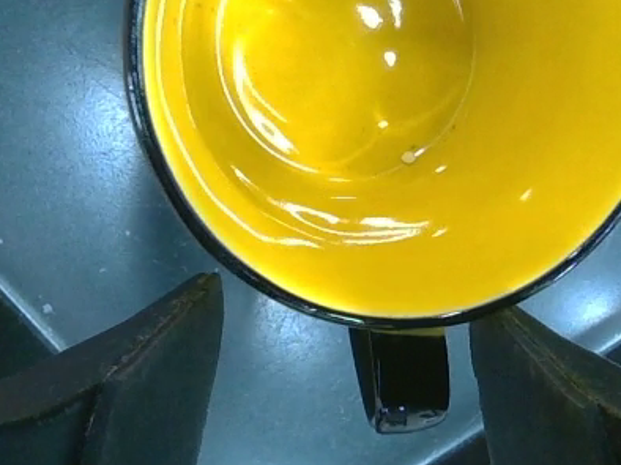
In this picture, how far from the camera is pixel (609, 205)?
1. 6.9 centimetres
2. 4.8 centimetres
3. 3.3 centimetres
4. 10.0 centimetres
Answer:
4
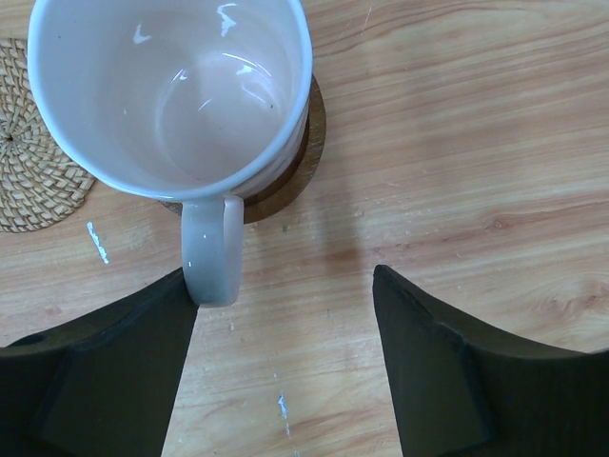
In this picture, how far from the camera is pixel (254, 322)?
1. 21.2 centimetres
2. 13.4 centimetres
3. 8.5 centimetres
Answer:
1
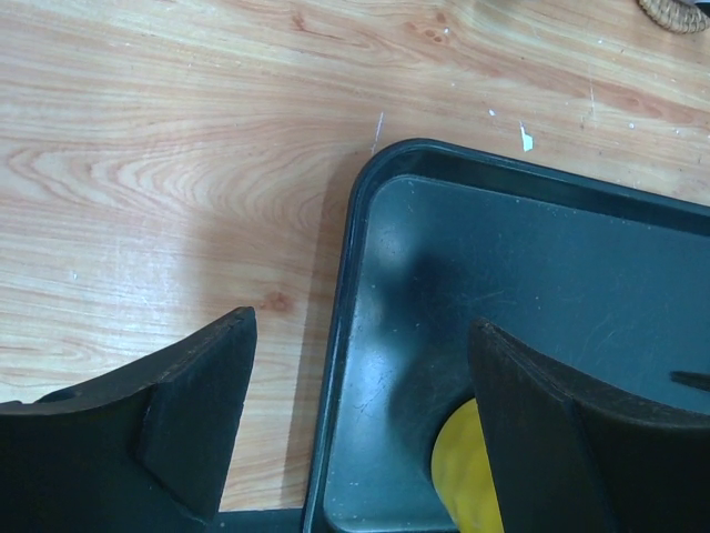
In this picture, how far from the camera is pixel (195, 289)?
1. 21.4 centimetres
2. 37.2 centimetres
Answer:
1
